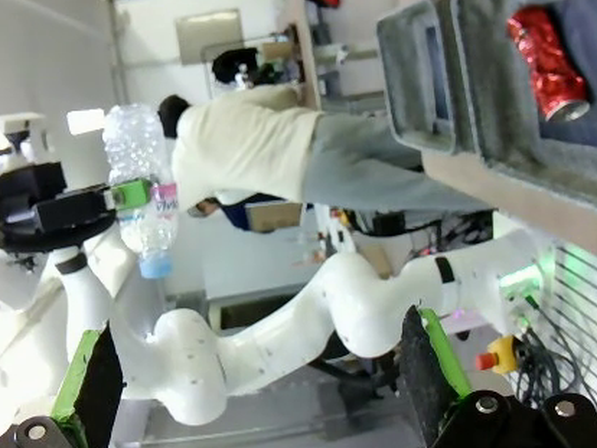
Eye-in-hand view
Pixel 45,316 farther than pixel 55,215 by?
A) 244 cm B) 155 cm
A

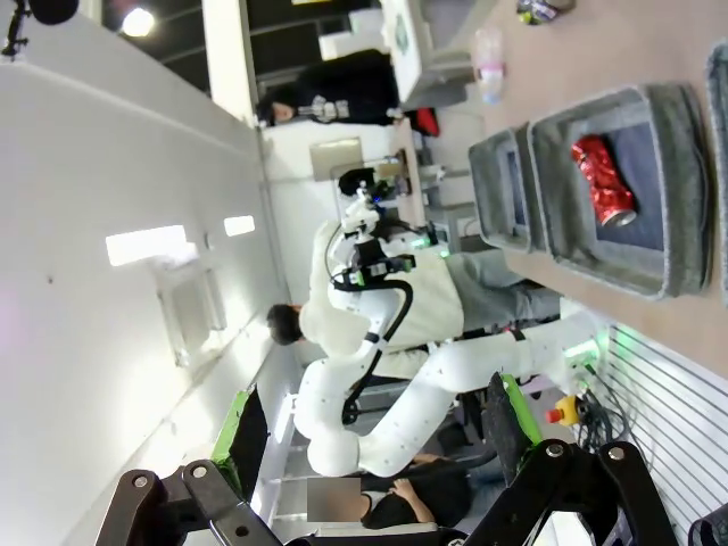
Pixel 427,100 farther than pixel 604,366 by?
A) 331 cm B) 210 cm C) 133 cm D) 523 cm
C

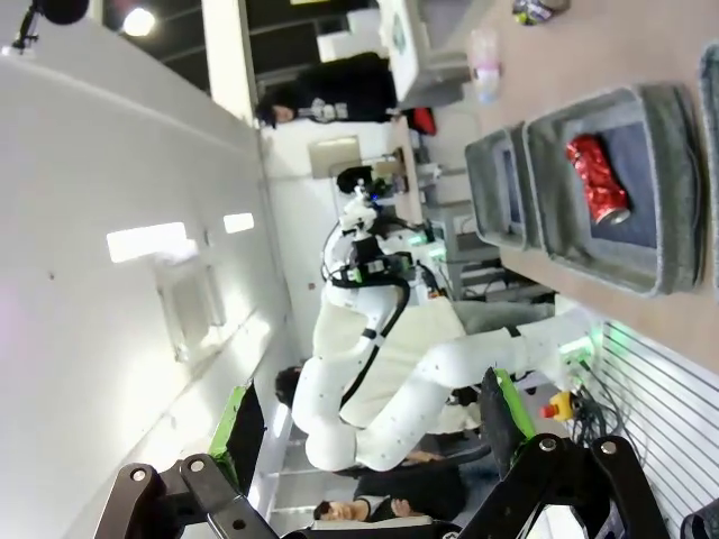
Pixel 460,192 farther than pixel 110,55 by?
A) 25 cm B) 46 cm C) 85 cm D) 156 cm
C

